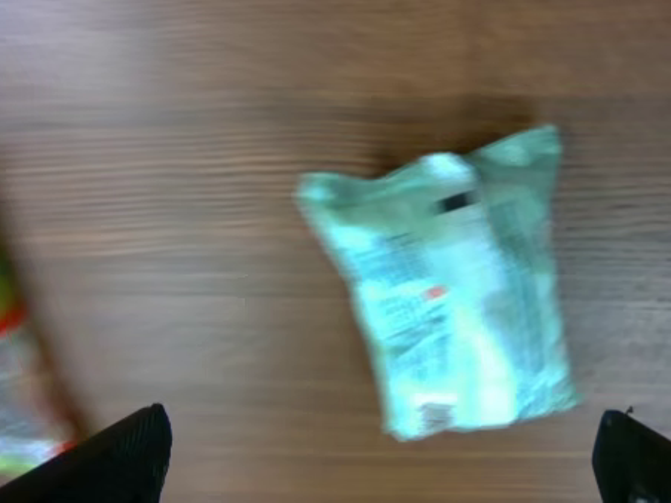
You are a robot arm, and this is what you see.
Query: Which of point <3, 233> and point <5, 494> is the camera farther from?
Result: point <3, 233>
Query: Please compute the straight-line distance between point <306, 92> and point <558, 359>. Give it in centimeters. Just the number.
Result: 12.4
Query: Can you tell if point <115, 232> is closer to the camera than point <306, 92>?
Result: nope
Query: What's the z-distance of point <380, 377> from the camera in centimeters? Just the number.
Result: 21.4
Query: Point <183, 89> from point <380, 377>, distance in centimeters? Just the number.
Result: 13.9
